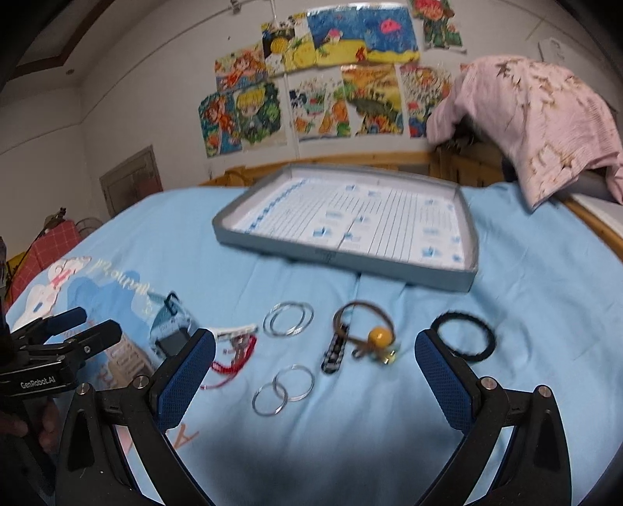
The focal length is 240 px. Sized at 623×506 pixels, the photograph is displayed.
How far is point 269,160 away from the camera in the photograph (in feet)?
3.797

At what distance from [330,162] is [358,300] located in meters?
0.978

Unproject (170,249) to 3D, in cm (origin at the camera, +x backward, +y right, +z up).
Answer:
(-32.9, -22.5, 2.0)

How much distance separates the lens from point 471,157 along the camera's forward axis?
26.33 inches

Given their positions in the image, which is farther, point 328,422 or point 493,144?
point 493,144

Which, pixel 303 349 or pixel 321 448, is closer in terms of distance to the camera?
pixel 321 448

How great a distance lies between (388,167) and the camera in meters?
1.006

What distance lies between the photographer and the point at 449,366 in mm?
71

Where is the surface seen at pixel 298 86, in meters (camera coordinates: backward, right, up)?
(-0.924, -0.074, 0.846)

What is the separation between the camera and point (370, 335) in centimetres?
17.0

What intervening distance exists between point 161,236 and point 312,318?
0.297 m

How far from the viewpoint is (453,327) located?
174mm

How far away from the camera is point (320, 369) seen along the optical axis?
17.1cm

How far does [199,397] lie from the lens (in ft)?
0.499

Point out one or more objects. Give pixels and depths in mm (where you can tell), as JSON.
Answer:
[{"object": "black band", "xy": [465, 337]}, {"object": "yellow-bead tie", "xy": [380, 335]}, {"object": "grey tray", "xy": [343, 259], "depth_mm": 253}]

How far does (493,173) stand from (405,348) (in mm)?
665

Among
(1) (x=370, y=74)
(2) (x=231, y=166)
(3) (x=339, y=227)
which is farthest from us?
(2) (x=231, y=166)

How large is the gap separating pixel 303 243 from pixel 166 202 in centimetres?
33.3
